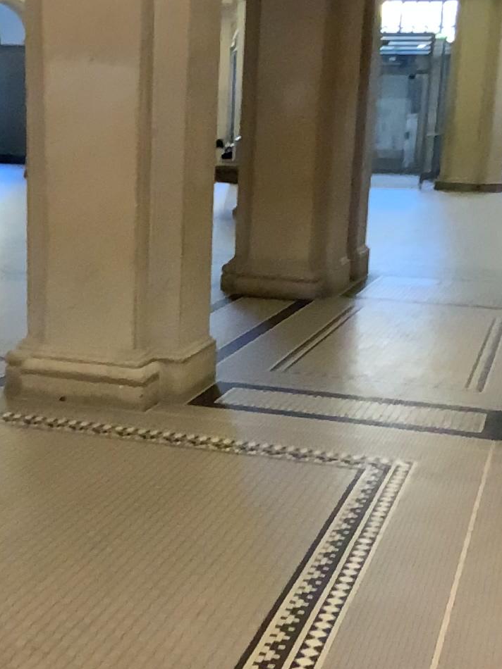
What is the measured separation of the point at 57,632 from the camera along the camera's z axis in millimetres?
3204

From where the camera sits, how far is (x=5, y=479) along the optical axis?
4492 mm

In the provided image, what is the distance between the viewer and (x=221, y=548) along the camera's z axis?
391 cm

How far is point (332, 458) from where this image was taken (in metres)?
4.91

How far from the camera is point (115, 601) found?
3441 mm

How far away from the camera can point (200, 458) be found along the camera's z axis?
4.88 metres

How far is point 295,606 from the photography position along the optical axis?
3.47 metres

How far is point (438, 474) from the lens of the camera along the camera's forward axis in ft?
15.5
